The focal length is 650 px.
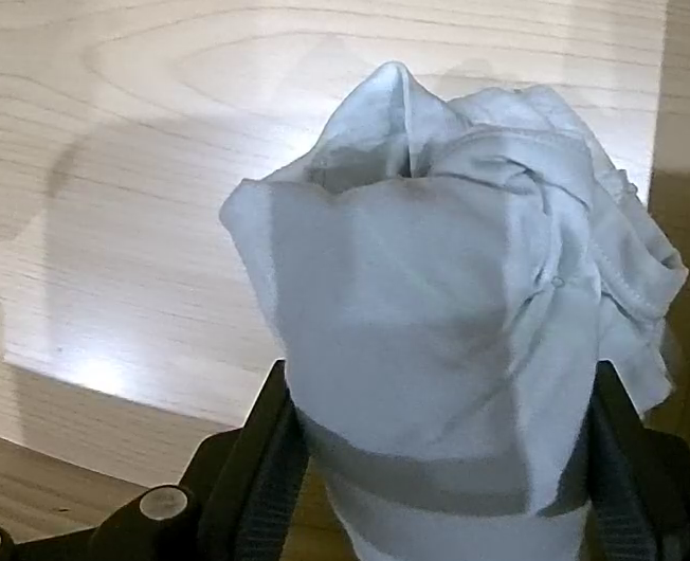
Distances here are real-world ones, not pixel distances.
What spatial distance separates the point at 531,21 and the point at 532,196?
0.05 meters

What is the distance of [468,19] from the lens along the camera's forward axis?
13.9 cm

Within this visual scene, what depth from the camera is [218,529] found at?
79 millimetres

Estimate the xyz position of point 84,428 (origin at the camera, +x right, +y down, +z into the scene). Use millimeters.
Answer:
(-69, 40, 160)

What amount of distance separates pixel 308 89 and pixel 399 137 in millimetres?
44

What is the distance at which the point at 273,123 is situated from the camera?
146mm

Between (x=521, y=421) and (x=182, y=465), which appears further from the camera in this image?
(x=182, y=465)

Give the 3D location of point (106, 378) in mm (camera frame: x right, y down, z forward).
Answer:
(-61, 26, 157)

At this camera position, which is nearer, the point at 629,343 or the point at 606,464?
the point at 606,464

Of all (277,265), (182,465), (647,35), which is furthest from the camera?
(182,465)

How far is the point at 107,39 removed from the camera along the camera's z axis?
0.492ft

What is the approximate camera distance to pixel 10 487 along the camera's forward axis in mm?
144

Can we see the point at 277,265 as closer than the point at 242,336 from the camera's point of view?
Yes

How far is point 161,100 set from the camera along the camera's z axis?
0.15 meters

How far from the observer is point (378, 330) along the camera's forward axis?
10.0cm

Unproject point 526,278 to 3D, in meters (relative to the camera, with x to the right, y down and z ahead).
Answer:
(0.029, 0.000, 0.104)

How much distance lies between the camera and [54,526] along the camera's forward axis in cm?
13.5

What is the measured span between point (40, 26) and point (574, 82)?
13.8 centimetres

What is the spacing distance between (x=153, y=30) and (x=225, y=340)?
7.7 centimetres

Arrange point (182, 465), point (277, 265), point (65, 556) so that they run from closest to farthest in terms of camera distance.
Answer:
point (65, 556) → point (277, 265) → point (182, 465)

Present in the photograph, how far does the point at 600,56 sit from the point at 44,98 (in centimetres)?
14.0

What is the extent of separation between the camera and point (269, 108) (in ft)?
0.48

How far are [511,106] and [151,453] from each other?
4.69 inches
